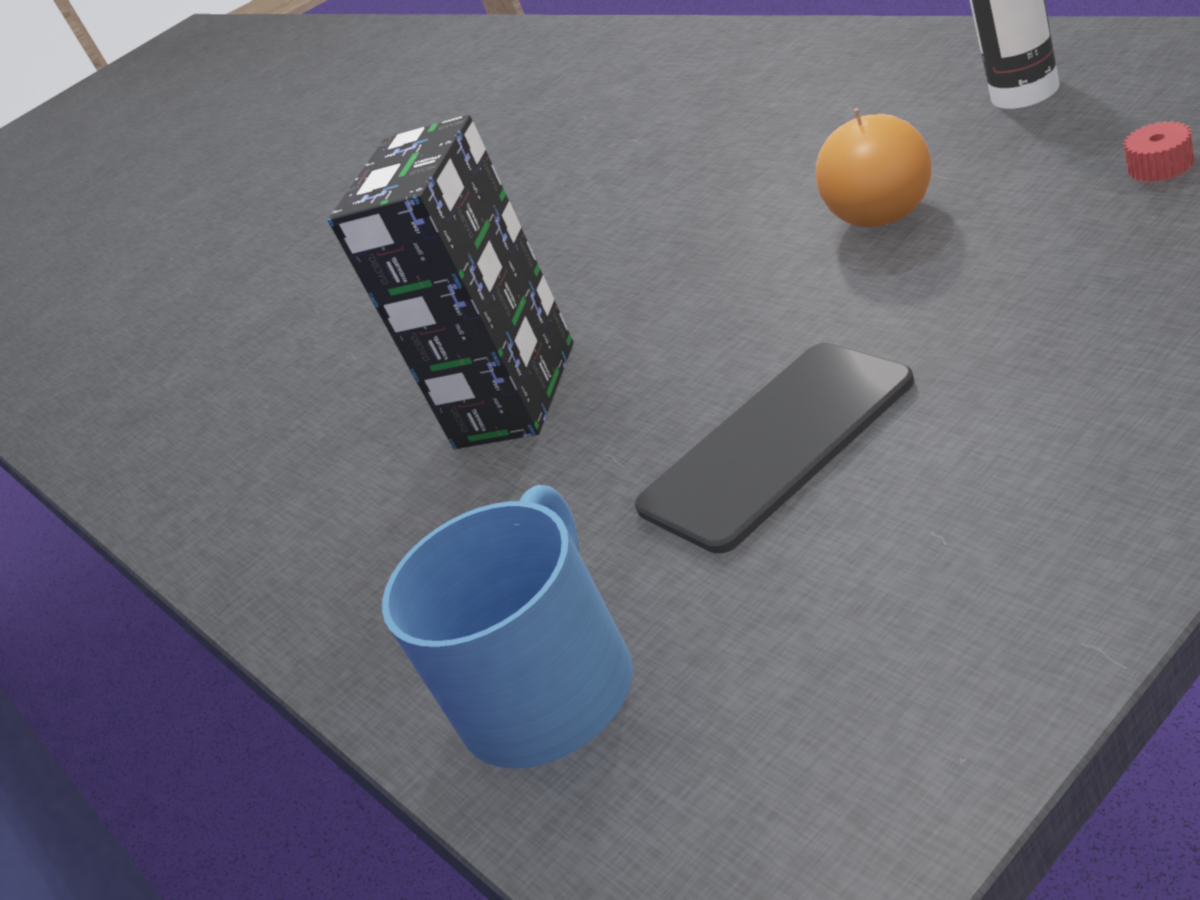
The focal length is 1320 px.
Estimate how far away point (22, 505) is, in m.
2.481
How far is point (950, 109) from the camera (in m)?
0.919
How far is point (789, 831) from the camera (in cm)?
50.4
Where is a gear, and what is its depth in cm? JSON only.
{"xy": [1159, 151], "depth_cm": 74.5}
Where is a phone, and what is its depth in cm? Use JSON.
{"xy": [772, 446], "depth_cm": 68.1}
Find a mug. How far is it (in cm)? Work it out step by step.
Position in the image: (524, 660)
Endpoints: (457, 517), (558, 758)
Span in the image = √((558 - 457)² + (758 - 517)²) = 261 px
Actual span ≈ 11.8 cm
Depth = focal length · actual span / span in the image = 1320 · 11.8 / 261 = 59.7 cm
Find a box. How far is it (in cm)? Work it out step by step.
Position in the image: (455, 282)
Endpoints: (385, 138), (522, 437)
Span in the image = √((522 - 385)² + (437 - 138)²) = 329 px
Actual span ≈ 19.3 cm
Depth = focal length · actual span / span in the image = 1320 · 19.3 / 329 = 77.4 cm
